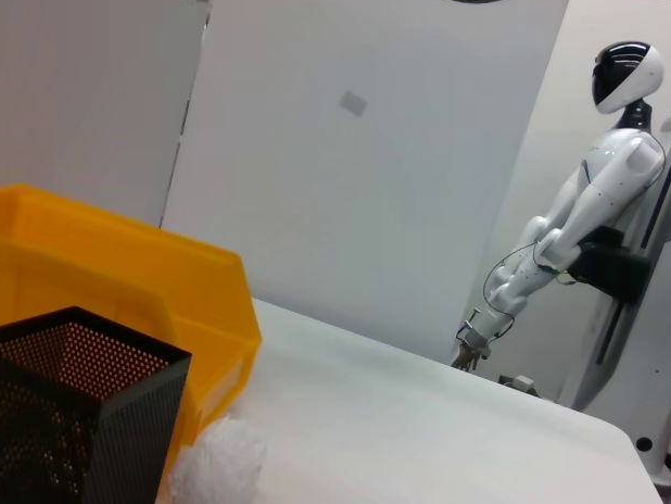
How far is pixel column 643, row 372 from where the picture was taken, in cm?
176.8
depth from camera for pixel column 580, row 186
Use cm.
194.2
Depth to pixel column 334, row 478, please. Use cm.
46.6
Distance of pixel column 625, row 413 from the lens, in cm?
179.8
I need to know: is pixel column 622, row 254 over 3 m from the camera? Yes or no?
No
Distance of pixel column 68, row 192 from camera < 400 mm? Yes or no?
No
